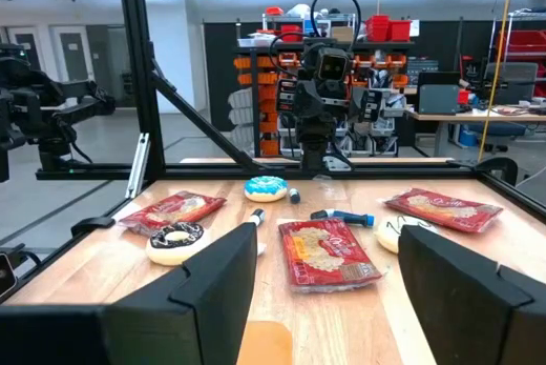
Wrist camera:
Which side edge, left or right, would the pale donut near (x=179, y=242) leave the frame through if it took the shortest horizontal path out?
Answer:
Left
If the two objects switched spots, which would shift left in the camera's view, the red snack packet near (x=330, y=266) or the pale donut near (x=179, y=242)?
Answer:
The red snack packet
